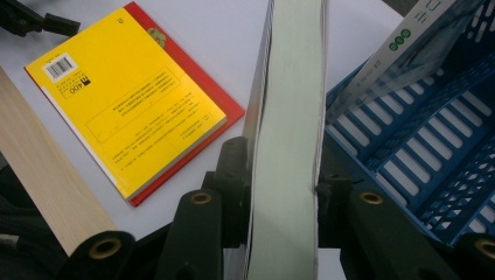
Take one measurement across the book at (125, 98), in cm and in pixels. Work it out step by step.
Actual size ≈ 17.0 cm
Opposite edges: (79, 138), (182, 50)
Apparent size = sqrt((182 - 79)^2 + (138 - 50)^2) = 135 px
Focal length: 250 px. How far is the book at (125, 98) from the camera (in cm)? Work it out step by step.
Distance = focal length * actual size / apparent size = 250 * 17.0 / 135 = 31.5 cm
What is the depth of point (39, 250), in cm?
35.4
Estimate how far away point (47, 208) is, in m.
0.309
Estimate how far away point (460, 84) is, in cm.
27.1
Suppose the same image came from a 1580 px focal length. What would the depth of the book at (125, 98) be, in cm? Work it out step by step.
Distance = focal length * actual size / apparent size = 1580 * 17.0 / 135 = 199.0 cm
